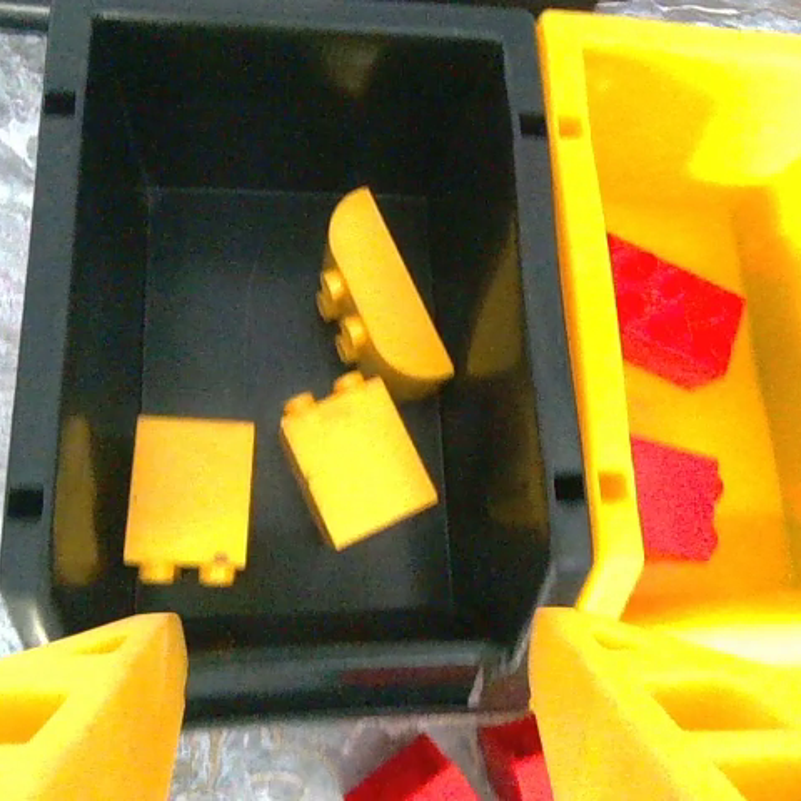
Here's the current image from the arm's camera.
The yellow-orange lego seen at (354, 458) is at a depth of 18.2 cm.
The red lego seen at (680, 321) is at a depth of 21.9 cm.
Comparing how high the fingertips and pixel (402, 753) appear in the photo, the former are higher.
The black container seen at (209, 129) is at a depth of 19.7 cm.
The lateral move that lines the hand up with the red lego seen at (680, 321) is 10.9 cm right.
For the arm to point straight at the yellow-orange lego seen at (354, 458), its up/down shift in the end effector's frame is 2.1 cm down.
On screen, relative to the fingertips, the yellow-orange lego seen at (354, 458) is higher.
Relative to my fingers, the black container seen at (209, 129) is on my left.
